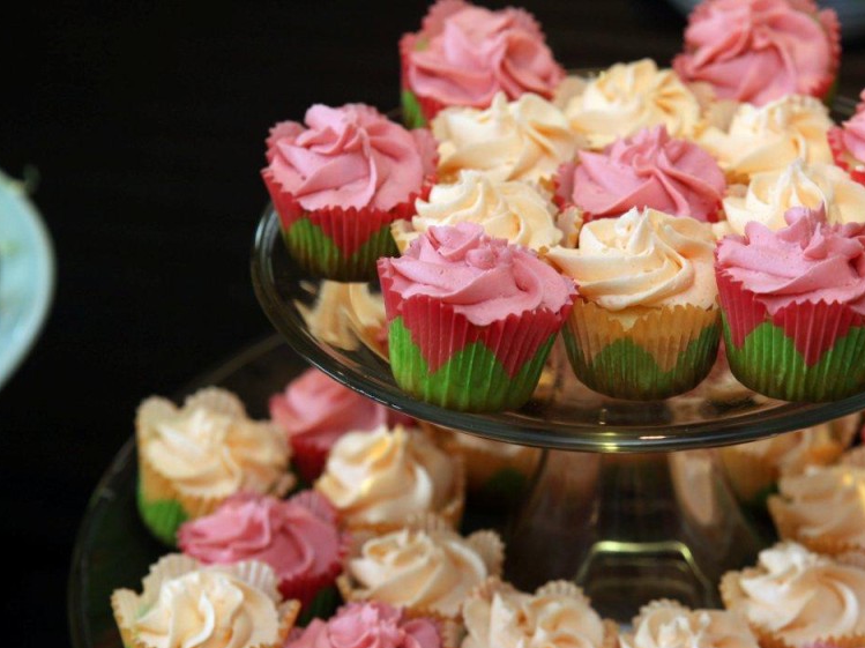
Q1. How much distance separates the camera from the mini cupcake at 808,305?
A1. Roughly 75.2cm

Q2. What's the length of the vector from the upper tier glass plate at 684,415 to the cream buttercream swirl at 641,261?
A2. Roughly 5.0cm

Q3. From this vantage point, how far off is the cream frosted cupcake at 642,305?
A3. Roughly 77.3cm

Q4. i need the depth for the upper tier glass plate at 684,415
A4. Roughly 77.3cm

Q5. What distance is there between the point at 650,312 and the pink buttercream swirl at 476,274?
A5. Roughly 6.0cm

